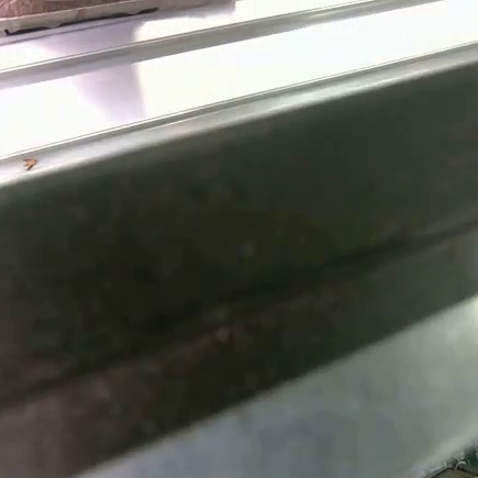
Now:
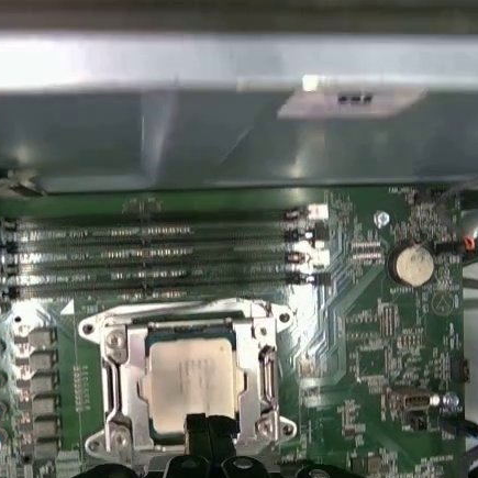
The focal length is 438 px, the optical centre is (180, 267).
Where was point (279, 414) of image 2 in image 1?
out of view
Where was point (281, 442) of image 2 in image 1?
out of view
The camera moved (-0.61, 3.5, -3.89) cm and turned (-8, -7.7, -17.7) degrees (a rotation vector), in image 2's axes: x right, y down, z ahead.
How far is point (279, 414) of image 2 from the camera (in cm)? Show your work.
In image 1: out of view, so can't triangulate
Estimated depth ≈ 21.3 cm
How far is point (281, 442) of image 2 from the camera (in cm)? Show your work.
In image 1: out of view, so can't triangulate
Estimated depth ≈ 21.5 cm
